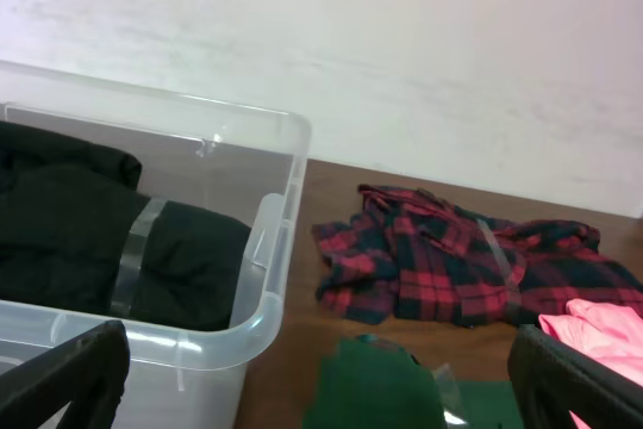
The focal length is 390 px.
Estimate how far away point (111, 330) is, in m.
0.089
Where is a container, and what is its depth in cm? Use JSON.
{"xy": [219, 150], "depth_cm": 36.8}
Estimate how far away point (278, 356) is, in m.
0.288
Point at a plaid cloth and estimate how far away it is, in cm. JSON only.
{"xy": [412, 262], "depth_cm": 35.4}
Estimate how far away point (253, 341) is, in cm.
13.5
